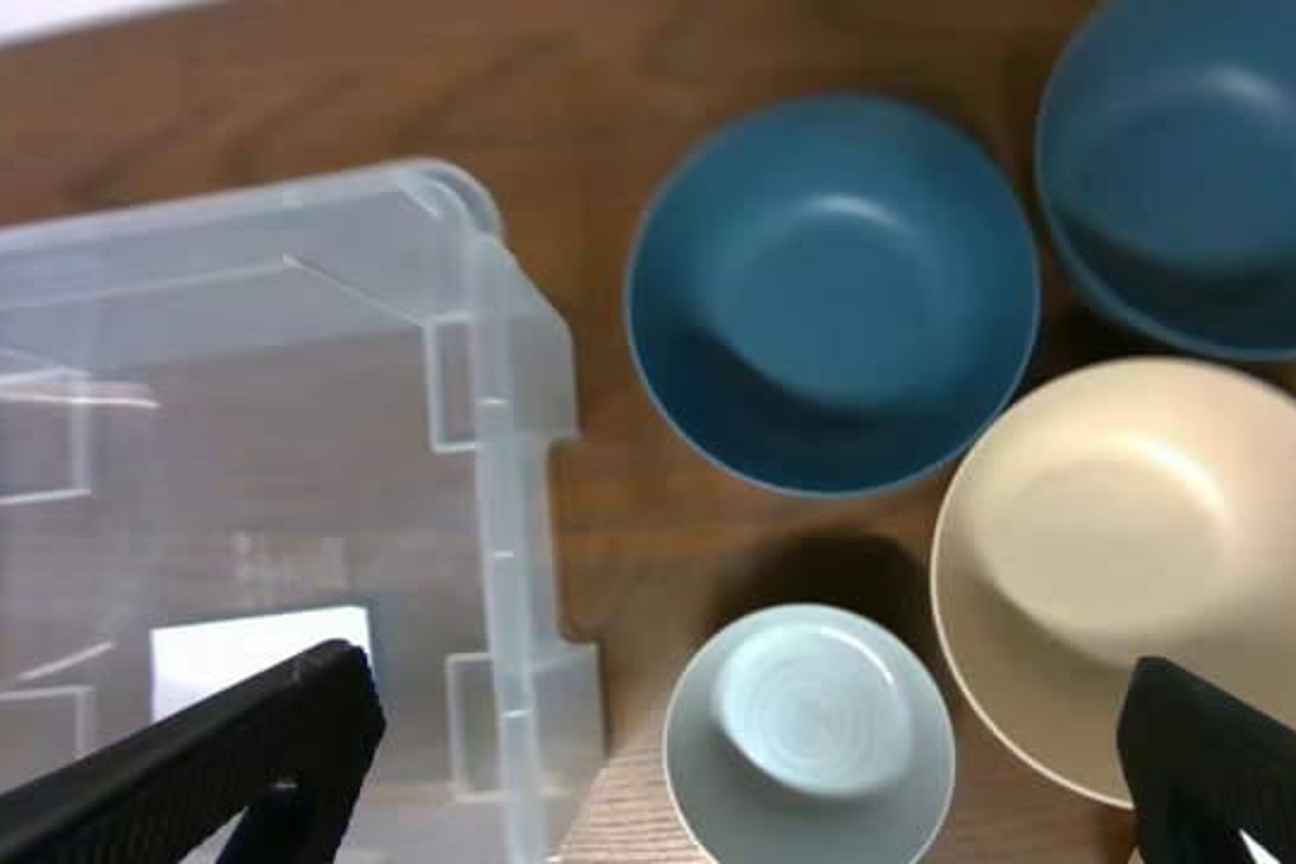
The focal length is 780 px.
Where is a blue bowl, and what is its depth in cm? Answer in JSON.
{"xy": [836, 298], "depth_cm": 38.2}
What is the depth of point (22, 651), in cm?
42.1
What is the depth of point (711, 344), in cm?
37.9
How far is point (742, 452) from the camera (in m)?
0.354
